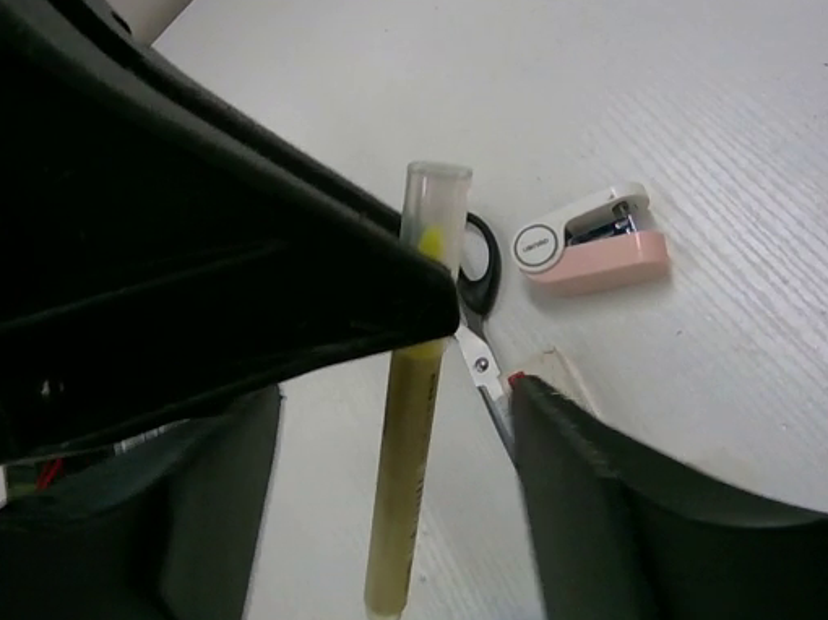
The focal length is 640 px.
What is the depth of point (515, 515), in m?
0.287
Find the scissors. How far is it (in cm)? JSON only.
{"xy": [479, 292], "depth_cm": 32.8}
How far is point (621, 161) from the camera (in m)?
0.317
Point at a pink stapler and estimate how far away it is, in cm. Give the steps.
Location: (586, 247)
Endpoints: (526, 275), (642, 229)
Apparent size = √((642 − 526)² + (275 − 229)²) = 125 px
Actual size ≈ 5.5 cm
Depth = focal length × actual size / apparent size = 640 × 5.5 / 125 = 28.2 cm
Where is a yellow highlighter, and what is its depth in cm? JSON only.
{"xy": [435, 187], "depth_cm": 12.0}
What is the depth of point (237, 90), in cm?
50.1
